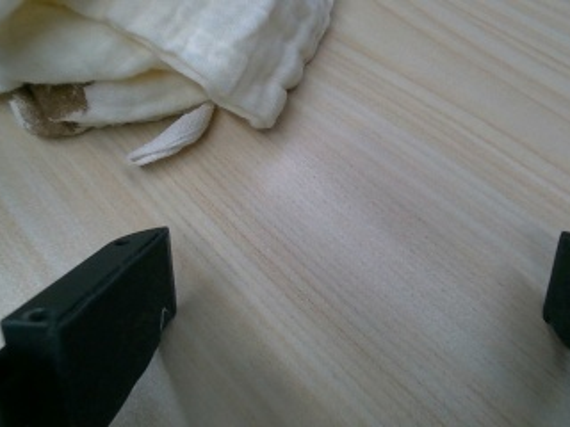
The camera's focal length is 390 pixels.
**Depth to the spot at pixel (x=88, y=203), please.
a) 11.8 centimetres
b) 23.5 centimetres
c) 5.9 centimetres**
a) 11.8 centimetres

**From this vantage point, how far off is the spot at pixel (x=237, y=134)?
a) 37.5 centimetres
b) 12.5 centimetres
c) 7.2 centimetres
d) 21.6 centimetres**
b) 12.5 centimetres

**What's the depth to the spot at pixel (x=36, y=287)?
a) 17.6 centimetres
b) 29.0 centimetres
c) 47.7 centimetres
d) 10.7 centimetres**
d) 10.7 centimetres

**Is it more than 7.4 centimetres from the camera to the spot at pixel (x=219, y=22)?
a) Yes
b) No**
a) Yes

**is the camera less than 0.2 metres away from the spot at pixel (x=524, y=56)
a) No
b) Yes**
b) Yes

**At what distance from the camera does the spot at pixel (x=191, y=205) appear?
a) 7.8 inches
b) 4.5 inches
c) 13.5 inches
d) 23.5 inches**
b) 4.5 inches

